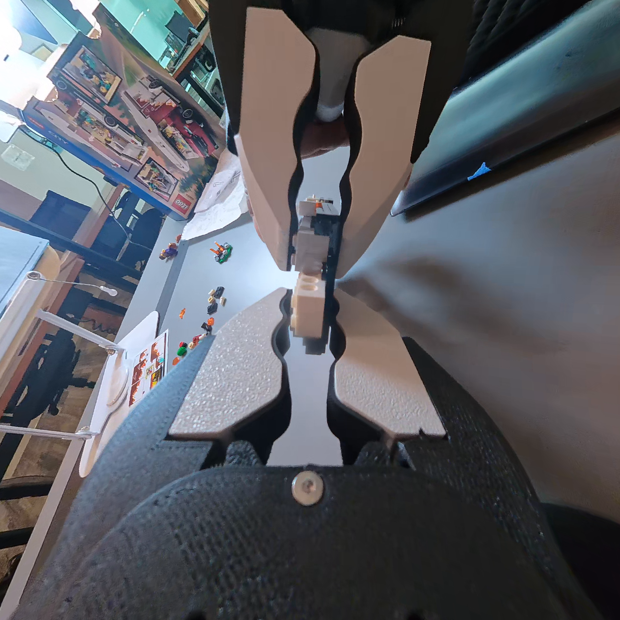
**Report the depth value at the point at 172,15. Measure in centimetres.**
357.9 cm

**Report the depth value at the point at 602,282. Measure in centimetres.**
13.2 cm

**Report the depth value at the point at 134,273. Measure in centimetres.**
145.3 cm

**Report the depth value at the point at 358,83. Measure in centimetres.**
9.7 cm

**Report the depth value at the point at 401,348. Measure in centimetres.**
9.0 cm

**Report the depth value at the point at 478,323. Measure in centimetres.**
15.8 cm

